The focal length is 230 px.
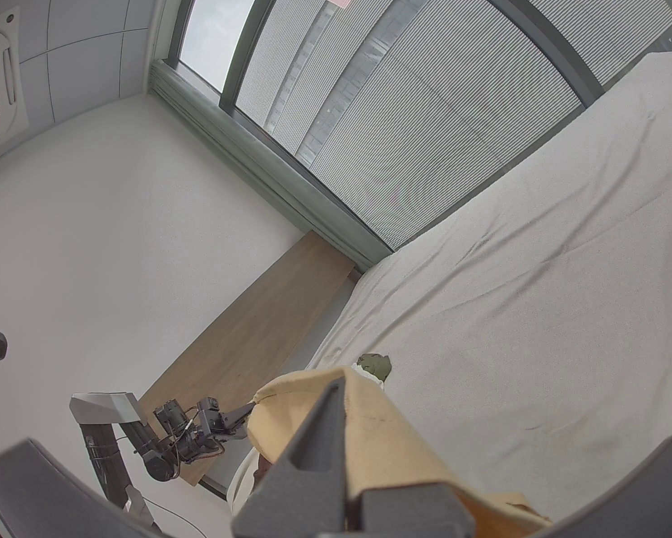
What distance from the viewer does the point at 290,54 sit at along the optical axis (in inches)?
40.73

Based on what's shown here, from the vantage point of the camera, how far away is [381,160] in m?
1.21

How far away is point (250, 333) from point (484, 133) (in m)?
1.47

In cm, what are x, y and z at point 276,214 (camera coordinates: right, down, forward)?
(-42.1, -38.2, 160.8)

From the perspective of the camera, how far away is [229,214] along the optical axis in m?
1.41

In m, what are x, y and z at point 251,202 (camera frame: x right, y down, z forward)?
(-0.590, -0.454, 1.544)

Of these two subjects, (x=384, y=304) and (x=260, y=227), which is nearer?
(x=384, y=304)

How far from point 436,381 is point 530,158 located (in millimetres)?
892

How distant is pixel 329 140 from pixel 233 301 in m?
1.07

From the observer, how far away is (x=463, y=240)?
734 mm

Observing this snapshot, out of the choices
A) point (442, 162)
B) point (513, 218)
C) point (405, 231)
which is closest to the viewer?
point (513, 218)

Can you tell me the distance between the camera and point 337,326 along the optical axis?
46.76 inches

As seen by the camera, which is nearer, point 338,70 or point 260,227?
point 338,70

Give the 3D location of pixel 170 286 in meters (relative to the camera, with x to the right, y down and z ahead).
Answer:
(-0.835, 0.097, 1.050)

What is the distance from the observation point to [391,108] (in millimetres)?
1010

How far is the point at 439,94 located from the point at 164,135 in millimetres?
1859

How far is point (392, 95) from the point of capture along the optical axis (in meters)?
0.97

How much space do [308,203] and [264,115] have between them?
2.336ft

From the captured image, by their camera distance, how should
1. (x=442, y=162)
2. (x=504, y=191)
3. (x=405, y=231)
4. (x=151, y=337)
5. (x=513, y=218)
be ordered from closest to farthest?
1. (x=513, y=218)
2. (x=504, y=191)
3. (x=151, y=337)
4. (x=442, y=162)
5. (x=405, y=231)

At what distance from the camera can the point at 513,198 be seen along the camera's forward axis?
24.24 inches

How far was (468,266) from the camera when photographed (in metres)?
0.60

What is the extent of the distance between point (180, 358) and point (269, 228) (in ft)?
3.09

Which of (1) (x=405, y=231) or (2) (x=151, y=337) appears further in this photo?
(1) (x=405, y=231)
